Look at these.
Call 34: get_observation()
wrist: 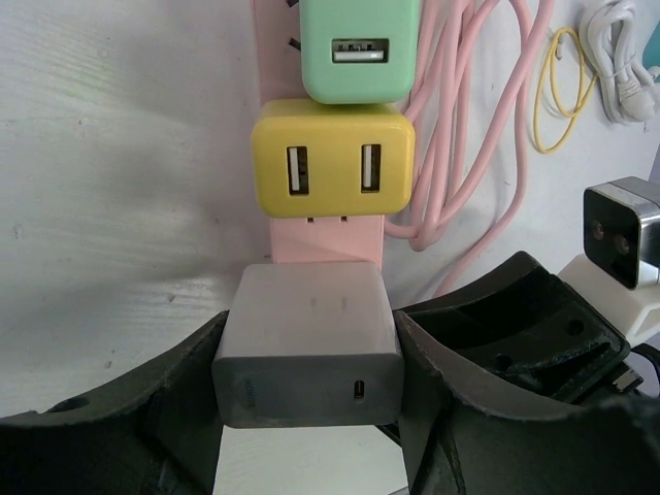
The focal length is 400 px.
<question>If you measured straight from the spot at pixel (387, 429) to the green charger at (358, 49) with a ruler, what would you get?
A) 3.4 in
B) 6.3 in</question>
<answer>B</answer>
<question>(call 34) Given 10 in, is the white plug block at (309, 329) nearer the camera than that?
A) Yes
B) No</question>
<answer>A</answer>
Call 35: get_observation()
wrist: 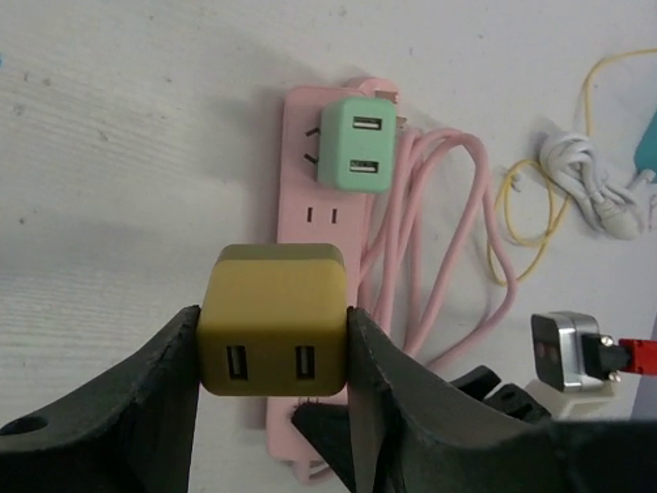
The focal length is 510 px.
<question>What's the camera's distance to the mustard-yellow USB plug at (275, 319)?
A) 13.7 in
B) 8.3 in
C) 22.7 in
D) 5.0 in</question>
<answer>D</answer>
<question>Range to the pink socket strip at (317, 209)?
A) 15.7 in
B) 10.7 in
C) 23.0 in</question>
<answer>B</answer>
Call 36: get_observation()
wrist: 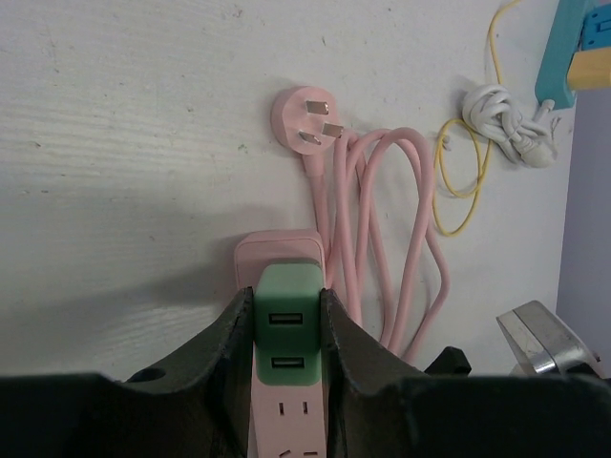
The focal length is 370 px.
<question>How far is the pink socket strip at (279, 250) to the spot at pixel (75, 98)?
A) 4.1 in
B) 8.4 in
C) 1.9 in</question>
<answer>A</answer>
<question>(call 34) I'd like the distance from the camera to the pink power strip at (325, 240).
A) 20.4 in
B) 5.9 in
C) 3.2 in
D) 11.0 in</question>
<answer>B</answer>
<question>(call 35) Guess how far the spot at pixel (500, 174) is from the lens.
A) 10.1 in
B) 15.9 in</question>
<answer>B</answer>
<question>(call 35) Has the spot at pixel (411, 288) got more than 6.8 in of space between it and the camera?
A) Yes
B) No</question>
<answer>A</answer>
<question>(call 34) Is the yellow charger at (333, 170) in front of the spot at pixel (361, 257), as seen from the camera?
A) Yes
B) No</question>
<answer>A</answer>
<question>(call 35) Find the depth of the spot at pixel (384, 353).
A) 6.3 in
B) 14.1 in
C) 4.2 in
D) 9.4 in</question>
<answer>C</answer>
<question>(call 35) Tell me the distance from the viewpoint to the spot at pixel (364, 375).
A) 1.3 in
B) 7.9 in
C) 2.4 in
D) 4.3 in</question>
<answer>D</answer>
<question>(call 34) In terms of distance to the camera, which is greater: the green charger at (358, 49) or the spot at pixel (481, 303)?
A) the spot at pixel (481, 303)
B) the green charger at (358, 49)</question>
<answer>A</answer>
